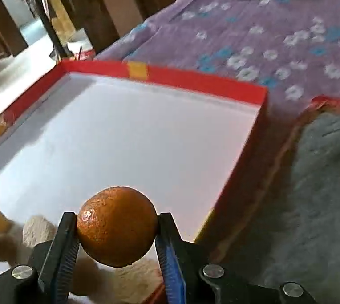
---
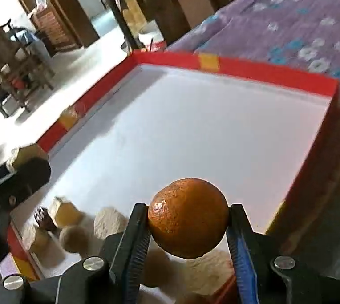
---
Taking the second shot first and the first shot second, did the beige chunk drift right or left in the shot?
left
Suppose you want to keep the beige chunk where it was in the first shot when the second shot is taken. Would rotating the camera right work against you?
no
